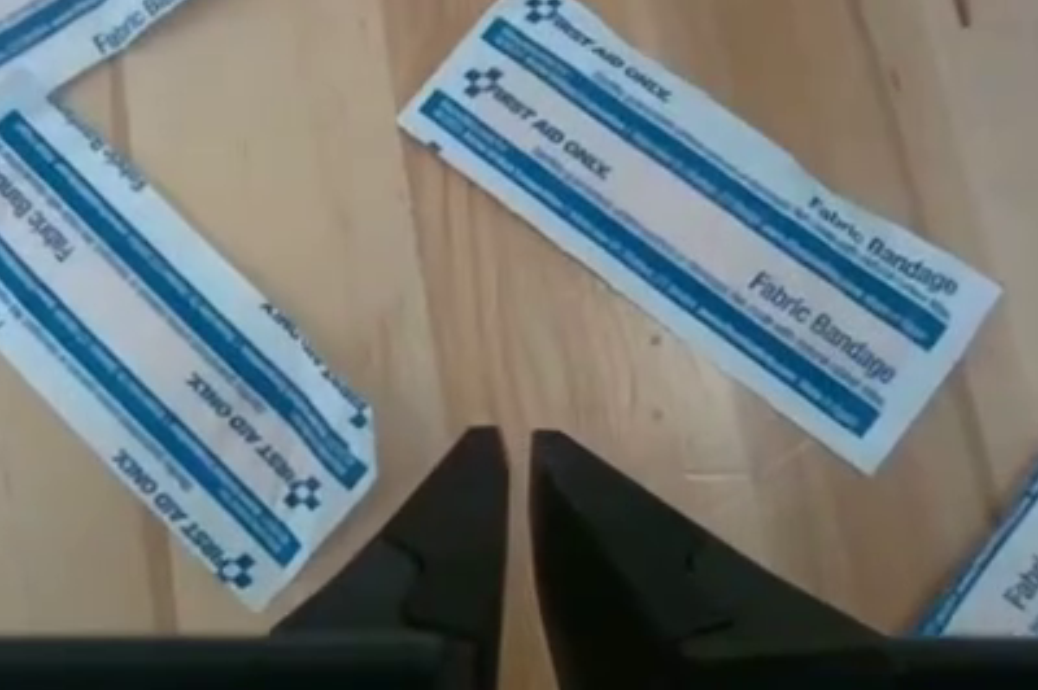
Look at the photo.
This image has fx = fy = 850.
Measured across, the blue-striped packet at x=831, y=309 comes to 35 mm.
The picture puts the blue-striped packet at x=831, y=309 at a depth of 131 mm.
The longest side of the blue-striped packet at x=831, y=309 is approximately 93 mm.
